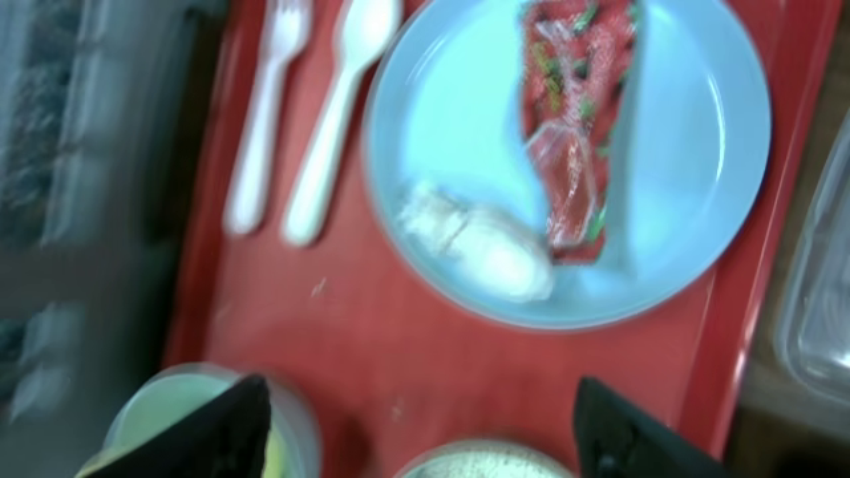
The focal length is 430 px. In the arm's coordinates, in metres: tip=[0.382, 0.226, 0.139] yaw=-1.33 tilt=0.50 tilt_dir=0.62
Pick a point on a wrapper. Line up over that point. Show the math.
Wrapper: pixel (573, 126)
Going straight down, the gripper lands at: (472, 312)
Gap right in the picture ≈ 0.050 m
Gap up in the picture ≈ 0.095 m
Picture right, in the arm's axes = (cos(yaw), sin(yaw)) = (cos(-1.33), sin(-1.33)) = (0.238, -0.971)
Picture up, in the arm's axes = (-sin(yaw), cos(yaw)) = (0.971, 0.238)
Move = gap right · picture right + gap up · picture up = 0.050 · (0.238, -0.971) + 0.095 · (0.971, 0.238) = (0.104, -0.026) m
Goal = tip + move = (0.382, 0.226) + (0.104, -0.026) = (0.486, 0.200) m
Distance to move = √(0.104² + (-0.026)²) = 0.107 m
Lined up to begin with (within 0.02 m)? 0.107 ≥ 0.02, so no
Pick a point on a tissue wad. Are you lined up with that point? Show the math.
Tissue wad: pixel (481, 250)
Going straight down, the gripper lands at: (472, 312)
Gap right in the picture ≈ 0.004 m
Gap up in the picture ≈ 0.033 m
Picture right, in the arm's axes = (cos(yaw), sin(yaw)) = (cos(-1.33), sin(-1.33)) = (0.238, -0.971)
Picture up, in the arm's axes = (-sin(yaw), cos(yaw)) = (0.971, 0.238)
Move = gap right · picture right + gap up · picture up = 0.004 · (0.238, -0.971) + 0.033 · (0.971, 0.238) = (0.033, 0.004) m
Goal = tip + move = (0.382, 0.226) + (0.033, 0.004) = (0.415, 0.230) m
Distance to move = √(0.033² + 0.004²) = 0.033 m
Lined up (within 0.02 m)? 0.033 ≥ 0.02, so no
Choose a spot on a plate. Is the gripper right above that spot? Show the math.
Plate: pixel (438, 108)
Going straight down, the gripper lands at: (472, 312)
Gap right in the picture ≈ -0.020 m
Gap up in the picture ≈ 0.111 m
Picture right, in the arm's axes = (cos(yaw), sin(yaw)) = (cos(-1.33), sin(-1.33)) = (0.238, -0.971)
Picture up, in the arm's axes = (-sin(yaw), cos(yaw)) = (0.971, 0.238)
Move = gap right · picture right + gap up · picture up = -0.020 · (0.238, -0.971) + 0.111 · (0.971, 0.238) = (0.103, 0.046) m
Goal = tip + move = (0.382, 0.226) + (0.103, 0.046) = (0.485, 0.272) m
Distance to move = √(0.103² + 0.046²) = 0.113 m
Lined up (within 0.02 m)? 0.113 ≥ 0.02, so no
